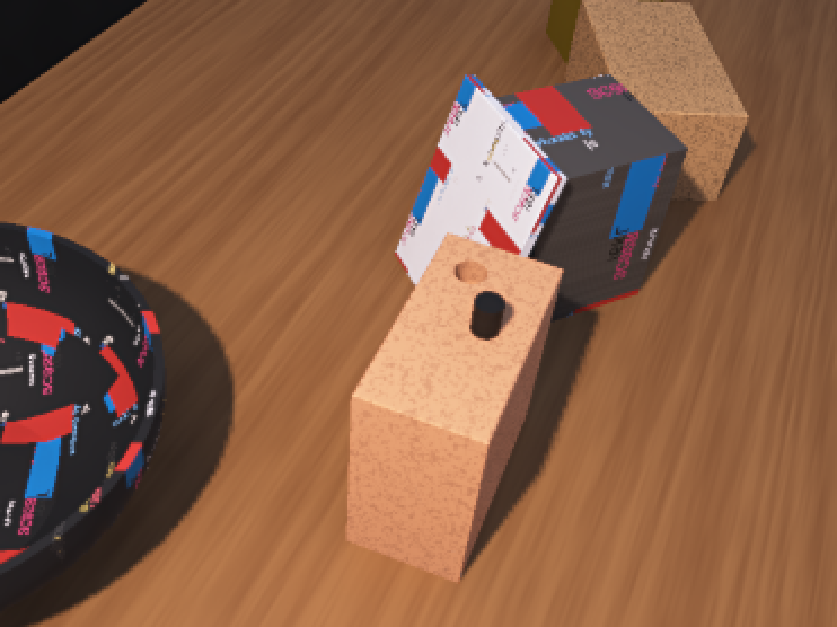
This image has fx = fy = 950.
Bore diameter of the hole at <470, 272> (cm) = 1
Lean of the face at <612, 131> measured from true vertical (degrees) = 90
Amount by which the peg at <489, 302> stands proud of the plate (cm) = 1
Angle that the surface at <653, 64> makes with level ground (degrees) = 0
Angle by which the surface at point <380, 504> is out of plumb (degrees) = 0
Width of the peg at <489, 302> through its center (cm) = 1
